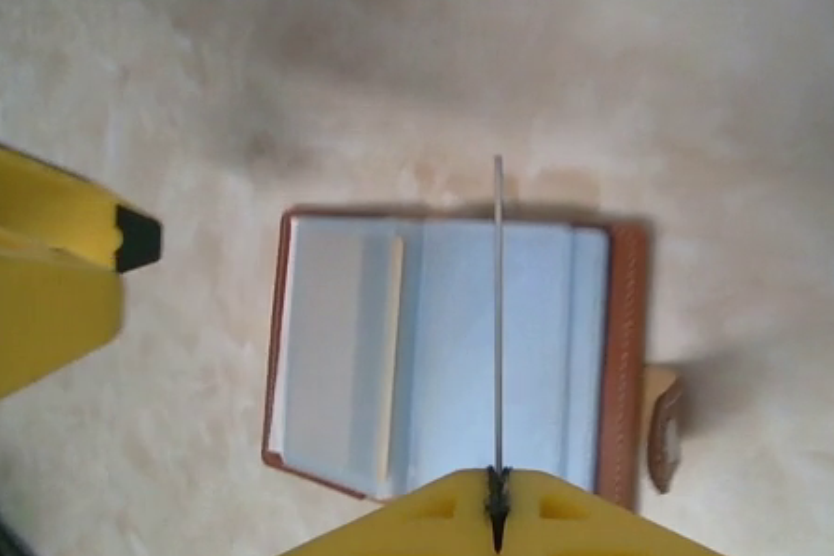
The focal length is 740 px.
Question: Is the gap between the fingertips and the holder at (x=450, y=357) smaller than 0.3 metres?
[A] Yes
[B] No
Answer: A

